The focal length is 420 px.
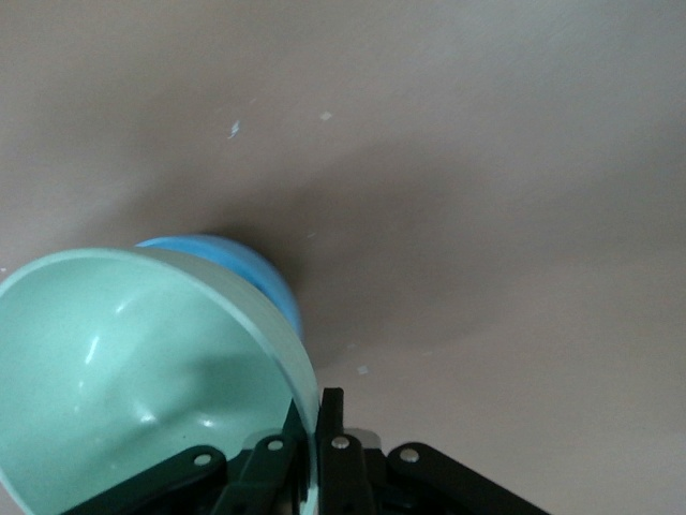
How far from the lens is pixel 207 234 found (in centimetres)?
27.5

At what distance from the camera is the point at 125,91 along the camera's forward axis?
0.828 ft

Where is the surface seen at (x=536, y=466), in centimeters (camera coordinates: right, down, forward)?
(13.8, 14.9, 29.7)

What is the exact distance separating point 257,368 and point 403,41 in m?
0.185

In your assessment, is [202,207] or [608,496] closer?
[202,207]

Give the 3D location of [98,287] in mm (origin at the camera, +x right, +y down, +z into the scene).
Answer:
(-104, 12, 173)

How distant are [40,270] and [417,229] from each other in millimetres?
187

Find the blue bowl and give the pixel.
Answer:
[252,274]

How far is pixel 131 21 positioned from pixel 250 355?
0.668ft

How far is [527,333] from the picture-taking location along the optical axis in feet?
0.865

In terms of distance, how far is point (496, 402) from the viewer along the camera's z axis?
0.284 m

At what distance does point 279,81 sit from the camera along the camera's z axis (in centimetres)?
23.6

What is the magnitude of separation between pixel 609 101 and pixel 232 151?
0.211 m

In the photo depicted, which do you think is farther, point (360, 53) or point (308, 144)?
point (308, 144)

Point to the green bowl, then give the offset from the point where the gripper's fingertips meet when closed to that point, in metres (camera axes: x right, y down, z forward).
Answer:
(129, 374), offset (-0.090, -0.006, 0.028)

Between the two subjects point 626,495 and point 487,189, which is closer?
point 487,189

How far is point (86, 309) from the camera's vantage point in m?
0.174

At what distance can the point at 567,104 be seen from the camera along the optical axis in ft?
0.711

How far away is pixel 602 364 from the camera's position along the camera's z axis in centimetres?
26.2
